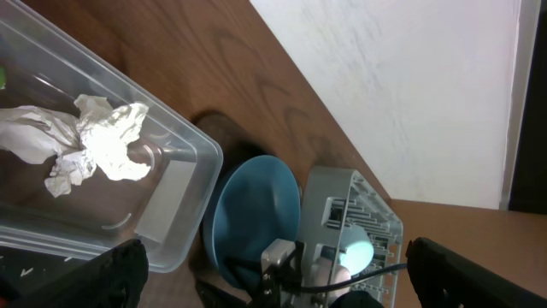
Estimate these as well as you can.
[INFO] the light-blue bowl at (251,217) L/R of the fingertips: left
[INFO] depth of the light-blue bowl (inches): 19
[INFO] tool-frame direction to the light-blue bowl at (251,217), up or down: down
